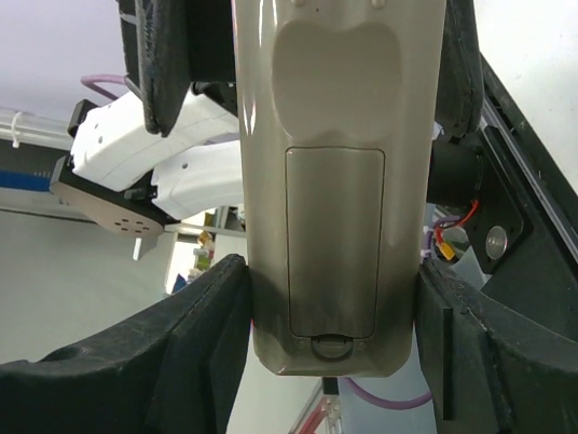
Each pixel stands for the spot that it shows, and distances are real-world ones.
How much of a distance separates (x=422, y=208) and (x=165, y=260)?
3329mm

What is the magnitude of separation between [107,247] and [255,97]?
336.5 cm

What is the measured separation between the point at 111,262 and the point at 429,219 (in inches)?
118.45

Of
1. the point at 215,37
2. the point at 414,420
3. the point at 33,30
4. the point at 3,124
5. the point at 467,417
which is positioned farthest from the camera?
the point at 3,124

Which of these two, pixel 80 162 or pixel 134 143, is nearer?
pixel 134 143

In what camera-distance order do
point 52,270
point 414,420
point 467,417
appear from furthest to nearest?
point 52,270 > point 414,420 > point 467,417

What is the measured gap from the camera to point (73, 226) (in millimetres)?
3271

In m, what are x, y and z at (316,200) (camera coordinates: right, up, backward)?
(0.007, 0.004, -0.117)

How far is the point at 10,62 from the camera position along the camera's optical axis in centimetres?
67.5

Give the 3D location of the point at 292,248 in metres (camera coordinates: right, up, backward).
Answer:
(0.001, -0.008, -0.123)

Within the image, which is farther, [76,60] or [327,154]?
[76,60]

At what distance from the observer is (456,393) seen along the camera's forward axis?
95 millimetres

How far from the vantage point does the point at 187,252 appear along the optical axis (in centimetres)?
339.9

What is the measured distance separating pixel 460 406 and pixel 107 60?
691 millimetres

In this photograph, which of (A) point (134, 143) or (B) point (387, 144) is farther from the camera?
(A) point (134, 143)

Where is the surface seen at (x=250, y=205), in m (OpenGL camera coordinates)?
(-0.010, 0.003, -0.126)

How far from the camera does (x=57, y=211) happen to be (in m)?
3.279

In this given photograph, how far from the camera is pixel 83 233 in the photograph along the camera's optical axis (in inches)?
128.33

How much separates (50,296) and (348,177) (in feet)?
10.754

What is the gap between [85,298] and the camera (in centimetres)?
306.0

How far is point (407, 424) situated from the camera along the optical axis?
1.743 ft

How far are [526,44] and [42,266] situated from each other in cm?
323.0

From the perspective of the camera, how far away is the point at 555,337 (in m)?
0.078
